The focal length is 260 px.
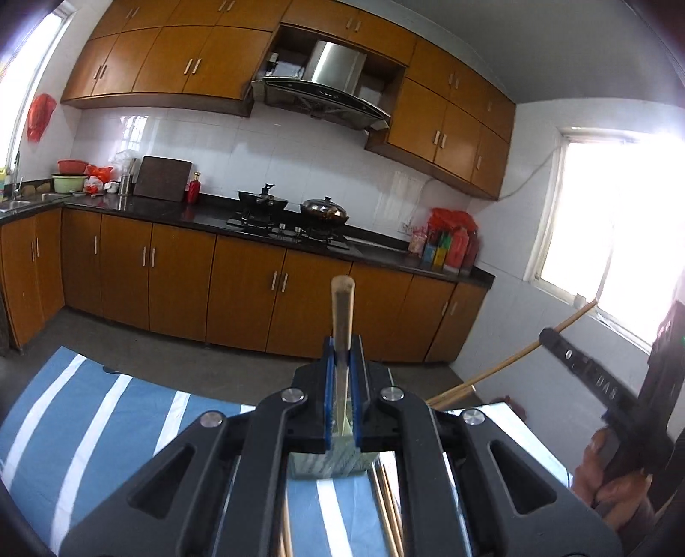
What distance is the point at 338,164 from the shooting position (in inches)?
69.29

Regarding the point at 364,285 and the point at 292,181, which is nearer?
the point at 364,285

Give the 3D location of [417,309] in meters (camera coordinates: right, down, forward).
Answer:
(0.497, 0.194, 1.670)

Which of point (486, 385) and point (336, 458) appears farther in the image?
point (486, 385)

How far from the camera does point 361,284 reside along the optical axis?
1.50 metres

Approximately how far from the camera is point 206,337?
1.36 meters

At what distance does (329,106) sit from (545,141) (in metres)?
1.60

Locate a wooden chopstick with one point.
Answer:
[342, 309]

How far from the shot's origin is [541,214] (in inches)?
55.19

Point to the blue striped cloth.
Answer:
(107, 423)

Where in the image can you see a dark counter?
(214, 215)

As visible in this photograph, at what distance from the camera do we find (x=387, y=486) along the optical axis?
1.097 feet

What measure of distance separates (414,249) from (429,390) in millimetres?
1080

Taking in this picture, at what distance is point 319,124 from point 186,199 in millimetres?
1058

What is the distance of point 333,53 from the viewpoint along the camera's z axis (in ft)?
3.88

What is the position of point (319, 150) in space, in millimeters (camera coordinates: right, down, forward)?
(-155, -910, 1691)

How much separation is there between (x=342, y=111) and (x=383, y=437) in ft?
5.60

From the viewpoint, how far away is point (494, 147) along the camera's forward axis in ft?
5.35

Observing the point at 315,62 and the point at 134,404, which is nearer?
the point at 134,404

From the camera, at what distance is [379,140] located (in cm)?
152.2
